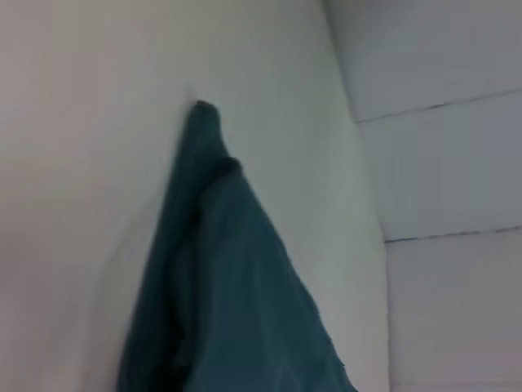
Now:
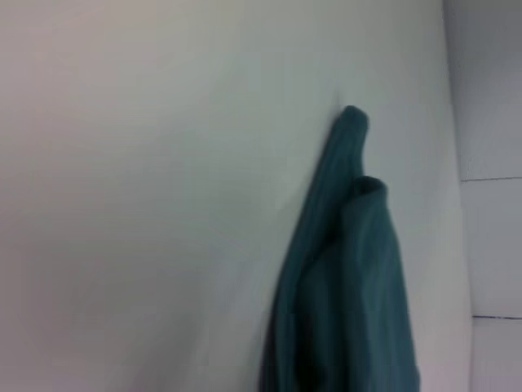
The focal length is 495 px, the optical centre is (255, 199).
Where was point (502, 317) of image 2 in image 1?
[411, 238]
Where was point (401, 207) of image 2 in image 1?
[283, 168]
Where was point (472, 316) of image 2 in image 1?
[385, 242]
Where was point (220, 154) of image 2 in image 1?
[65, 180]
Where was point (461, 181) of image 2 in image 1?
[357, 122]
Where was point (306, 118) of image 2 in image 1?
[156, 121]
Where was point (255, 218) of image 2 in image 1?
[111, 221]
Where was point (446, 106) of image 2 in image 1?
[332, 58]
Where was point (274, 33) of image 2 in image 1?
[107, 60]
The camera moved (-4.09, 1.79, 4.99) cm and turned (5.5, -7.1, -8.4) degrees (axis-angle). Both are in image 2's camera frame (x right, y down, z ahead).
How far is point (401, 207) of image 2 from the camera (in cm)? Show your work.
In image 1: (283, 168)
Lens distortion: small
With the camera's turn undone = (283, 168) rotated by (-5.5, 7.1, 8.4) degrees = (346, 224)
Parallax in x = 346 - 401 = -55 px
Pixels from centre = 346 - 255 = 91 px
Depth = (focal length * move right - pixels from centre * move ahead) / parallax = (495 * (-4.09) - 91 * 4.99) / (-55) = (-2024.55 - 454.09) / (-55) = -2478.64 / (-55) = 45.1 cm
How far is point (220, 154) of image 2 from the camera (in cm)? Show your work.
In image 1: (65, 180)
Lens distortion: small
With the camera's turn undone = (65, 180) rotated by (-5.5, 7.1, 8.4) degrees = (134, 205)
Parallax in x = 134 - 220 = -86 px
Pixels from centre = 134 - 255 = -121 px
Depth = (focal length * move right - pixels from centre * move ahead) / parallax = (495 * (-4.09) - (-121) * 4.99) / (-86) = (-2024.55 - (-603.79)) / (-86) = -1420.76 / (-86) = 16.5 cm
